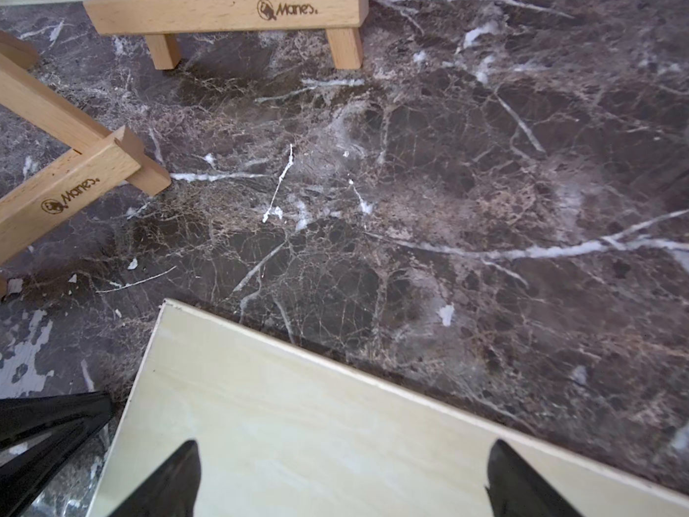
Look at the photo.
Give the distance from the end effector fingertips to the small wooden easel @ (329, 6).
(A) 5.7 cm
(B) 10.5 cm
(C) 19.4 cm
C
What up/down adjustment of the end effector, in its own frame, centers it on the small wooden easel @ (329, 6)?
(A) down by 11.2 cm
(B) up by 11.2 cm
B
